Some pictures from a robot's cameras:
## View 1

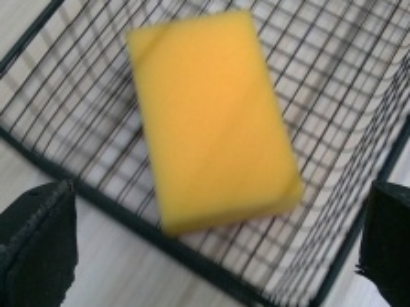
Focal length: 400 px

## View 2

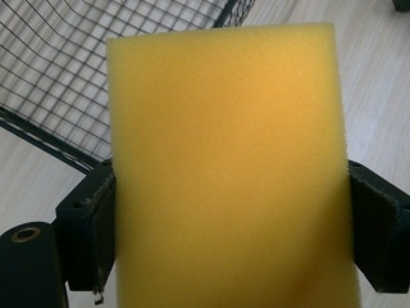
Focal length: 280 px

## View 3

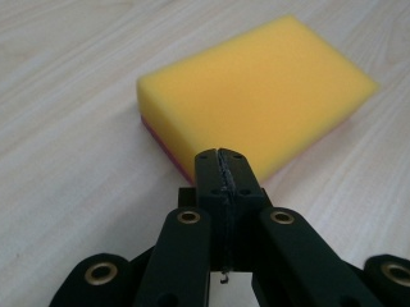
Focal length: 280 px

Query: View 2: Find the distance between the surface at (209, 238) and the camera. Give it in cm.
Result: roughly 7.4 centimeters
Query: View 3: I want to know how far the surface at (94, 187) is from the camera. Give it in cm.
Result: roughly 13.0 centimeters
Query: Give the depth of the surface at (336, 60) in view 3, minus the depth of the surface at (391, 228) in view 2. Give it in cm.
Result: 8.8 centimeters
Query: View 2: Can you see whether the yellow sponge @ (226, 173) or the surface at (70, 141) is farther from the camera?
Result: the surface at (70, 141)
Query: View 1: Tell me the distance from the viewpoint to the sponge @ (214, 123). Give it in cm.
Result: roughly 19.2 centimeters
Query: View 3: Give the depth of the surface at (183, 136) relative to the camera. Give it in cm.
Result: roughly 10.4 centimeters
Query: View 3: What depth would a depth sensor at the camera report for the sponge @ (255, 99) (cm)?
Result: roughly 12.0 centimeters
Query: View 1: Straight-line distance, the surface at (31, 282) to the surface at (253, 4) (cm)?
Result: roughly 23.2 centimeters
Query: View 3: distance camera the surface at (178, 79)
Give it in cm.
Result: roughly 12.9 centimeters
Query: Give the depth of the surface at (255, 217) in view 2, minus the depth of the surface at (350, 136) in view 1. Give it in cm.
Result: -15.9 centimeters
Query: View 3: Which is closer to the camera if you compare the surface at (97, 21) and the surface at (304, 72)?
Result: the surface at (304, 72)
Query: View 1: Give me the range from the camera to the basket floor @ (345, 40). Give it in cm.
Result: roughly 25.3 centimeters
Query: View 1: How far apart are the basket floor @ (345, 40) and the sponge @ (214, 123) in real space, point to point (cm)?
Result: roughly 11.5 centimeters
